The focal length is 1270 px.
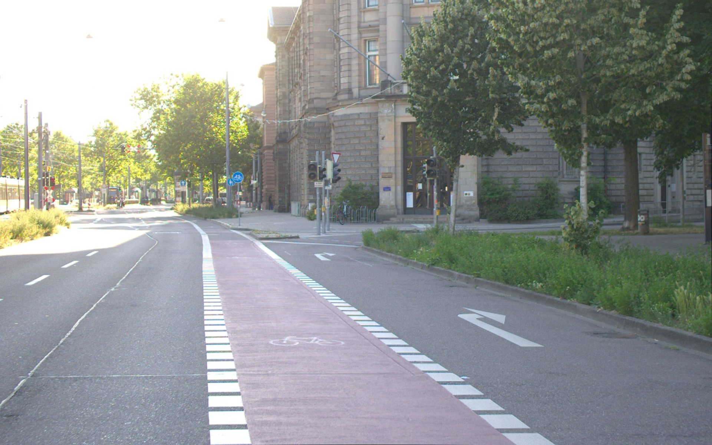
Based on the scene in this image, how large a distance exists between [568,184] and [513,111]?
104 feet

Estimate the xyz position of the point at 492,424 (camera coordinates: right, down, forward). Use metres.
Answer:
(0.95, 1.39, 8.66)

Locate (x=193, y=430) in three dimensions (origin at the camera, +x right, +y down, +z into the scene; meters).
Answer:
(-1.03, 1.36, 8.17)

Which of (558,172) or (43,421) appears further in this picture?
(558,172)

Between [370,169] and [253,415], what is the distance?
63.2 m

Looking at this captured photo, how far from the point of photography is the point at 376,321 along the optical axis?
1582 centimetres

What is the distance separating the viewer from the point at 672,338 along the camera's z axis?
562 inches

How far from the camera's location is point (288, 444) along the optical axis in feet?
25.7

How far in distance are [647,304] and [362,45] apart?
58.1m

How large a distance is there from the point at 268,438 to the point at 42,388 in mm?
2817

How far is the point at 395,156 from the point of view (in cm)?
6950

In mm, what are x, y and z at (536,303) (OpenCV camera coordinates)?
(2828, 1308, 19669)

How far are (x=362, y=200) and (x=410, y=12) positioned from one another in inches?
422

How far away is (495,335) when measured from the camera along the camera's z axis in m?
14.4

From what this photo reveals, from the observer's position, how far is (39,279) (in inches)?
901

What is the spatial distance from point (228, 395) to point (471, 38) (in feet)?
96.9

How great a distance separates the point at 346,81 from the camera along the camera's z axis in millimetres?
76630

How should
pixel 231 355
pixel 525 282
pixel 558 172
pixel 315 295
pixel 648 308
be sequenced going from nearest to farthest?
pixel 231 355, pixel 648 308, pixel 315 295, pixel 525 282, pixel 558 172

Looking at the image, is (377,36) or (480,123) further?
(377,36)

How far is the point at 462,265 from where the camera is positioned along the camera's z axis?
26.7m

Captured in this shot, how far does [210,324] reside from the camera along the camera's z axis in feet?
49.6

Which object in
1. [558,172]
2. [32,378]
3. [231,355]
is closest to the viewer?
[32,378]
